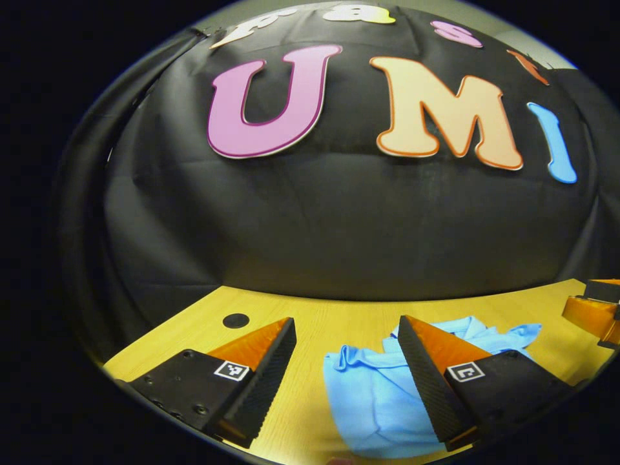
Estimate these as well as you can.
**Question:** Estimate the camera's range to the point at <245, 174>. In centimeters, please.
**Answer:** Maybe 38.1 centimeters.

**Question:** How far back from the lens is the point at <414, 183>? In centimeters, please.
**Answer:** Somewhere near 31.8 centimeters.

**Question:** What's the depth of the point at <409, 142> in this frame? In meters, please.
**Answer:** 0.302 meters.

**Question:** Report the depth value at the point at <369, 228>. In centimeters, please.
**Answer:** 35.1 centimeters, roughly.

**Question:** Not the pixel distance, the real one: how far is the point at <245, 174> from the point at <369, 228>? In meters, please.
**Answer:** About 0.267 meters, straight-line.

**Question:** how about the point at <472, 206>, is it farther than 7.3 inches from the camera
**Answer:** Yes.

